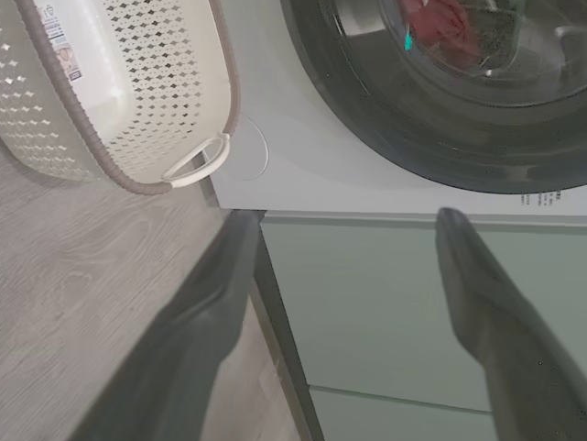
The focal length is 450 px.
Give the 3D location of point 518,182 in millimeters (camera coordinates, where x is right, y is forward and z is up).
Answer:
(269, 503, 45)

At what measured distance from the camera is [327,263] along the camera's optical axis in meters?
0.77

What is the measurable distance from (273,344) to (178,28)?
0.69 meters

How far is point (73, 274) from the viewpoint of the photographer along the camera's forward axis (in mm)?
576

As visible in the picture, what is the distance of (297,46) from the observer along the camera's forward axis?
1.727 ft

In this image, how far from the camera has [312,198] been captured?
693 millimetres

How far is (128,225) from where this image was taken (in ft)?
2.13

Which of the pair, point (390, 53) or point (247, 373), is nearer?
point (390, 53)

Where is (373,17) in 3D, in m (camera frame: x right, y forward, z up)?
(0.092, 0.502, 0.235)

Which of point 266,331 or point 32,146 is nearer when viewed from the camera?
point 32,146

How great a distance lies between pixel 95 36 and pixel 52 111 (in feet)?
0.76

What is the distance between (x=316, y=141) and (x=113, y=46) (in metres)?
0.29

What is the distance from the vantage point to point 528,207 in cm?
55.7

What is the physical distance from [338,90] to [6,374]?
0.47 m

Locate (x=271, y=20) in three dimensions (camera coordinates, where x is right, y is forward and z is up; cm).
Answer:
(-2.7, 56.7, 25.3)

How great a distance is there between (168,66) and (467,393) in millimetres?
753

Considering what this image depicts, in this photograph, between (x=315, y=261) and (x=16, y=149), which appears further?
(x=315, y=261)

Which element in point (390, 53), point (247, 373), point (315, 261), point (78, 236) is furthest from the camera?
point (247, 373)

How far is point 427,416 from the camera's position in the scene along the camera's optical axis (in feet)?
2.97

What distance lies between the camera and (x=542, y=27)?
0.49 metres

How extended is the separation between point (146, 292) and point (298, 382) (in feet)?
1.69

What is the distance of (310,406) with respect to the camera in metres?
1.09

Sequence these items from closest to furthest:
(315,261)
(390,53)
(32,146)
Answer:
(32,146)
(390,53)
(315,261)
